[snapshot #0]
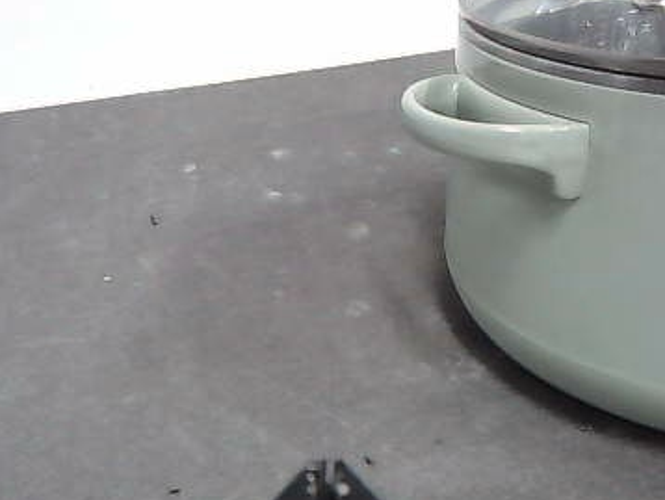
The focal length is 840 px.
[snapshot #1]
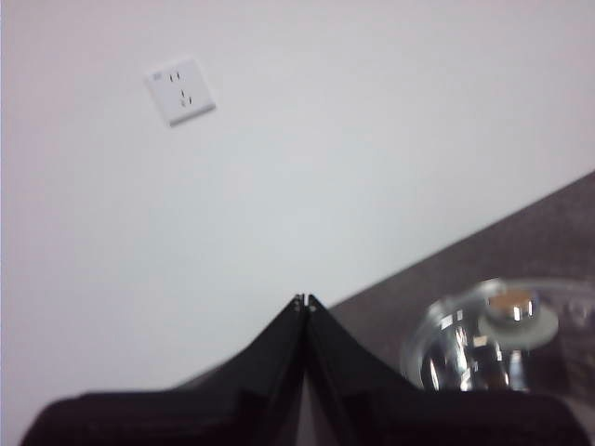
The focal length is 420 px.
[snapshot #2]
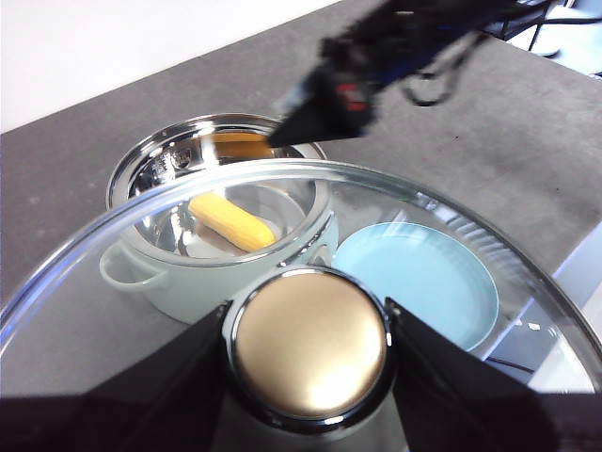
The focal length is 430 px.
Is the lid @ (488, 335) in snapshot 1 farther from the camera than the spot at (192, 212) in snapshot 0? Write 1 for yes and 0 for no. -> 0
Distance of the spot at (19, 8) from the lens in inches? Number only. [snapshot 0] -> 27.8
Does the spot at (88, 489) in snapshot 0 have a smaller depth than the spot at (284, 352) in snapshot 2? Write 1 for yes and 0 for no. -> 0
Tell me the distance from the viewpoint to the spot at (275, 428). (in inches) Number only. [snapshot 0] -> 13.0
